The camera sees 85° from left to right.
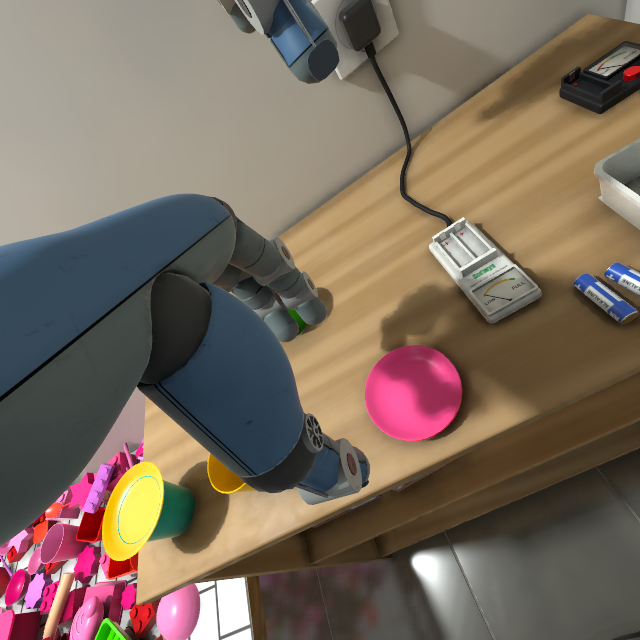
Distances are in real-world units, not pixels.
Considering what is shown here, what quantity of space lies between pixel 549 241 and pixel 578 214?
37 mm

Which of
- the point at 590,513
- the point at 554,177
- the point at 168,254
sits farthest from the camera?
the point at 590,513

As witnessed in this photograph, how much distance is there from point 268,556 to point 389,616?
58.0cm

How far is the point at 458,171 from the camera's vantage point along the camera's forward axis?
0.444 m

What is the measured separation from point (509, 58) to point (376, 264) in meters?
0.354

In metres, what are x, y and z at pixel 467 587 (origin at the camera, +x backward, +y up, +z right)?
(-0.852, -0.653, 0.360)

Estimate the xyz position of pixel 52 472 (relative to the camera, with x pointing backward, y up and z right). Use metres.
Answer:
(-0.075, -0.033, -0.057)

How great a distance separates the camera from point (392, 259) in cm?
43.0

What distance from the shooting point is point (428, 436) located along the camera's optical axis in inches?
11.80

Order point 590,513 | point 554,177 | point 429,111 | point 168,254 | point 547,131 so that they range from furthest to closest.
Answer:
point 590,513 > point 429,111 > point 547,131 > point 554,177 > point 168,254

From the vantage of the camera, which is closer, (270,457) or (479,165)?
(270,457)

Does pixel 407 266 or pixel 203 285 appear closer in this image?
pixel 203 285

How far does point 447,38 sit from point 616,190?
305 mm

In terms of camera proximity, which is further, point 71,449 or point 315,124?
point 315,124

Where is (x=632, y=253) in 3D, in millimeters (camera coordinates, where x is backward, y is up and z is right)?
(-299, 57, 268)

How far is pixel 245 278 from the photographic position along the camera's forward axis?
0.910 ft

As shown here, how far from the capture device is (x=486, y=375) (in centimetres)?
31.2

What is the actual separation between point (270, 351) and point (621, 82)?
0.474m

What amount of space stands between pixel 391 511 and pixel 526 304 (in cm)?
45.9

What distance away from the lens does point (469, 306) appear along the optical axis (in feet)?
1.152

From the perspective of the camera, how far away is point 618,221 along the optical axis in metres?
0.317

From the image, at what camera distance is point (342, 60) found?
1.389 ft

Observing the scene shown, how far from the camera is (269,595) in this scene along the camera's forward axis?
1.075m
